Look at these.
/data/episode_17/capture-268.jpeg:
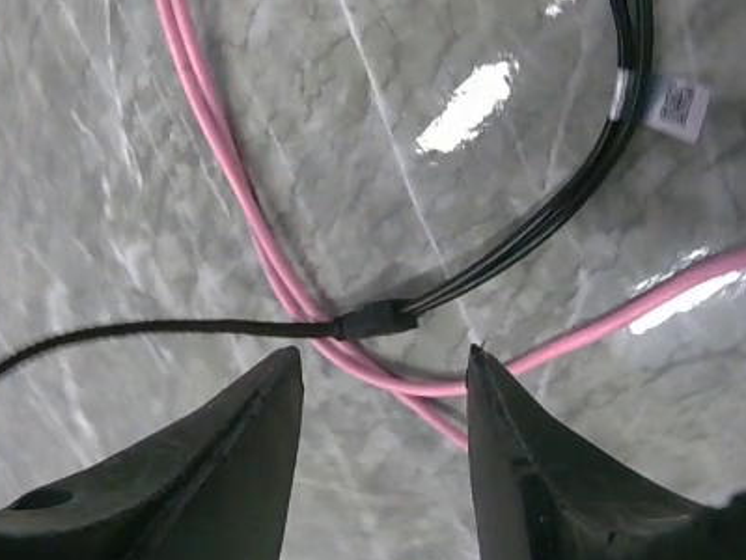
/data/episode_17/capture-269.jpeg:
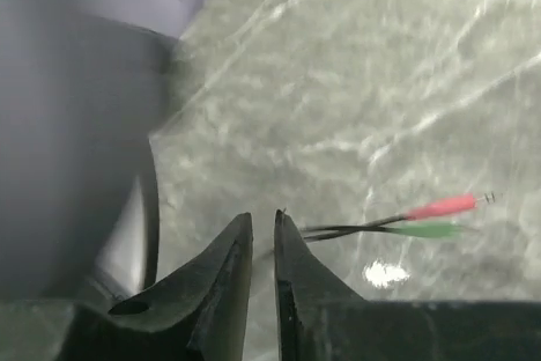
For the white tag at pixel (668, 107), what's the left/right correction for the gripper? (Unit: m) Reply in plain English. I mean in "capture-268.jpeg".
Compared with the fingertips, the white tag at pixel (668, 107) sits off to the side by 0.058 metres to the right.
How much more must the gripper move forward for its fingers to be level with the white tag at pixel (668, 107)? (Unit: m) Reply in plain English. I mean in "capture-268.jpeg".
Only counting the approach direction, the white tag at pixel (668, 107) is forward of the fingertip plane by 0.040 metres.
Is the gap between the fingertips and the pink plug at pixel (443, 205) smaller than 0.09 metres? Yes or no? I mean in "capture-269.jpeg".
No
